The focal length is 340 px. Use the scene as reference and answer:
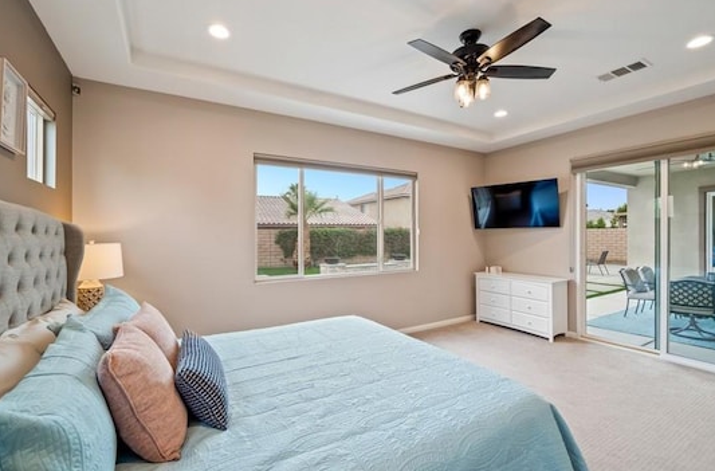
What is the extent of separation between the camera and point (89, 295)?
2.54 meters

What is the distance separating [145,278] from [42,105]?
1508 millimetres

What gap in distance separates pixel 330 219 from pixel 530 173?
2905 mm

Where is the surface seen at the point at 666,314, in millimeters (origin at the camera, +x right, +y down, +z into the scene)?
(3254, 829, 3585)

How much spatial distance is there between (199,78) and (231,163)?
821mm

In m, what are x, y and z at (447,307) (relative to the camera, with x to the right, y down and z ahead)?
(1.31, 1.04, 4.98)

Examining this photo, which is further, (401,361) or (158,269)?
(158,269)

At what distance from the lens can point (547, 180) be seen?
4.39 meters

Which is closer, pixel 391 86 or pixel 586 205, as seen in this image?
pixel 391 86

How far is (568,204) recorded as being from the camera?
4.37m

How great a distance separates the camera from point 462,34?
2333 mm

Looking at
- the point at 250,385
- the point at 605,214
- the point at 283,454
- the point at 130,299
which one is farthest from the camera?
the point at 605,214

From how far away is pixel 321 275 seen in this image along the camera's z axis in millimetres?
3994

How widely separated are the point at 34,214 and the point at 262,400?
1.46 metres

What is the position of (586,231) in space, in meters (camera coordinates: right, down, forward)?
(2.91, -0.06, 4.30)

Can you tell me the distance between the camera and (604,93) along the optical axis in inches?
134

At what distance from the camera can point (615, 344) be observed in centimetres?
398

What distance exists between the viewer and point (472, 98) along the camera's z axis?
2425 mm

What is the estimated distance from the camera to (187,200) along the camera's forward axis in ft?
10.6

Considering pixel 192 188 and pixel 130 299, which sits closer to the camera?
pixel 130 299

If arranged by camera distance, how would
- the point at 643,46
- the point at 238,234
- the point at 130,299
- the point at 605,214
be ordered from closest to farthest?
the point at 130,299 → the point at 643,46 → the point at 238,234 → the point at 605,214

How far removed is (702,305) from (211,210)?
4.98m

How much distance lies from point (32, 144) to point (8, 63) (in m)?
0.75
